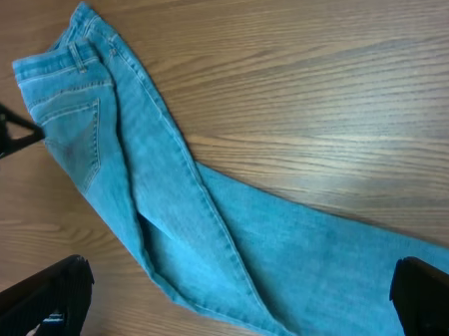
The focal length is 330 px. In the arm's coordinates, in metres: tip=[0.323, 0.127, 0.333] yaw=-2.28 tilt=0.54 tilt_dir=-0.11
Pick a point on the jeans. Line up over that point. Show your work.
Jeans: pixel (278, 267)
Spot straight below the gripper: (327, 184)
Gap right in the image ≈ -0.064 m
Gap up in the image ≈ -0.114 m
Image right, in the arm's axes = (cos(yaw), sin(yaw)) = (cos(-2.28), sin(-2.28)) = (-0.651, -0.759)
Image up, in the arm's axes = (-sin(yaw), cos(yaw)) = (0.759, -0.651)
Move = gap right × image right + gap up × image up = -0.064 × (-0.651, -0.759) + (-0.114) × (0.759, -0.651) = (-0.045, 0.123) m
Goal = tip + move = (0.323, 0.127) + (-0.045, 0.123) = (0.278, 0.250) m
Distance to move = √((-0.045)² + 0.123²) = 0.131 m
Already lined up (within 0.02 m)? 0.131 ≥ 0.02, so no
